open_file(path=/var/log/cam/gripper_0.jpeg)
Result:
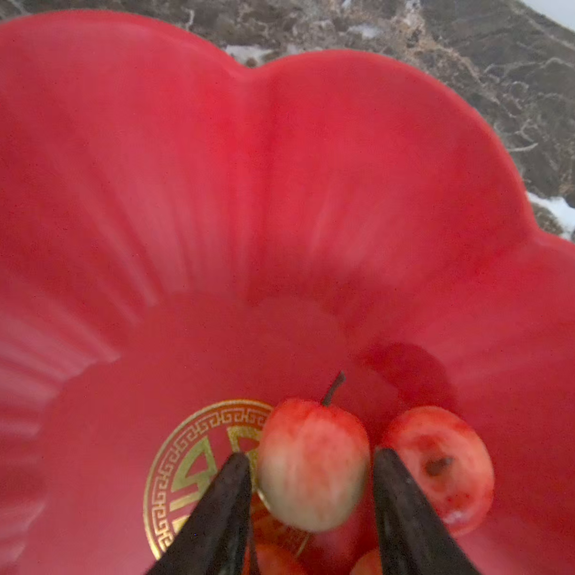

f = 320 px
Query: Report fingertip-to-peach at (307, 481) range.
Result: 0.9cm.
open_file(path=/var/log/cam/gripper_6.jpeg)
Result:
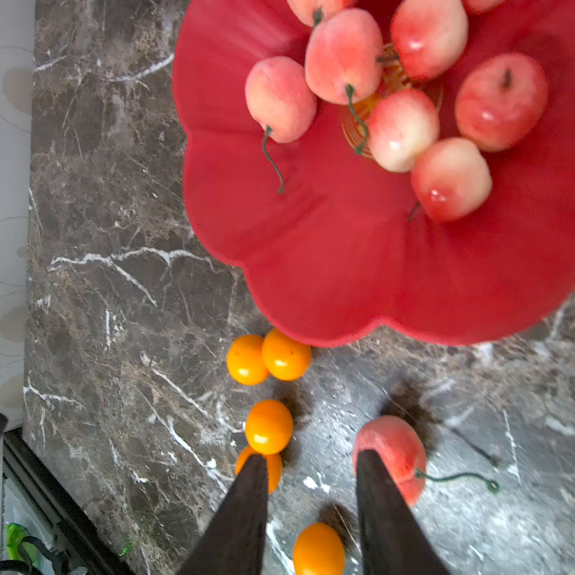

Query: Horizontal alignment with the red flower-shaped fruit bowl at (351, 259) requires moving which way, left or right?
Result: Right.
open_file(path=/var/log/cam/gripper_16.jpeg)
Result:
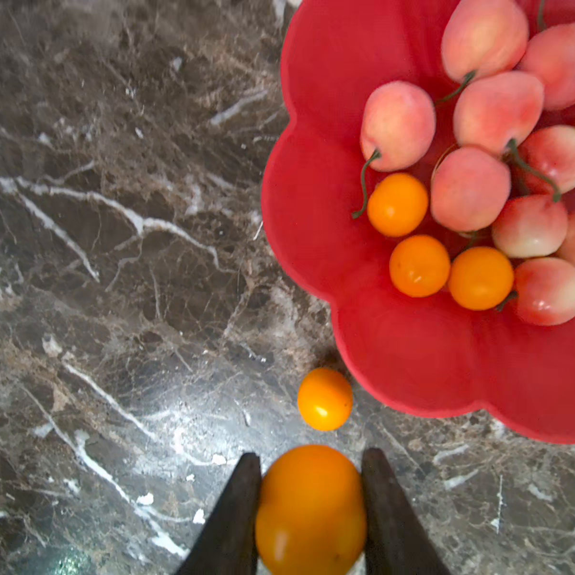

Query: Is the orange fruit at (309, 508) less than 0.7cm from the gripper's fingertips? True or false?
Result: False.
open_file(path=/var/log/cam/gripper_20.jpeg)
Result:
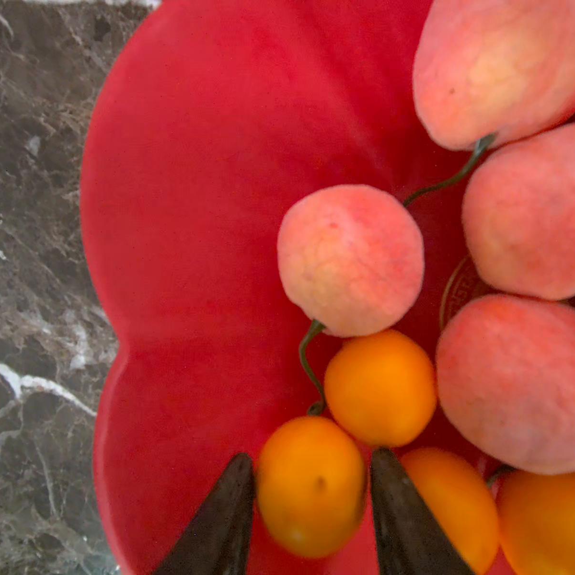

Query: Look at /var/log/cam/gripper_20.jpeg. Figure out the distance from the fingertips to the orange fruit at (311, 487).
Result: 1.5cm.
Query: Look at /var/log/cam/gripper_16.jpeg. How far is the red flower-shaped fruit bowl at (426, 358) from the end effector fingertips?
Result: 10.1cm.
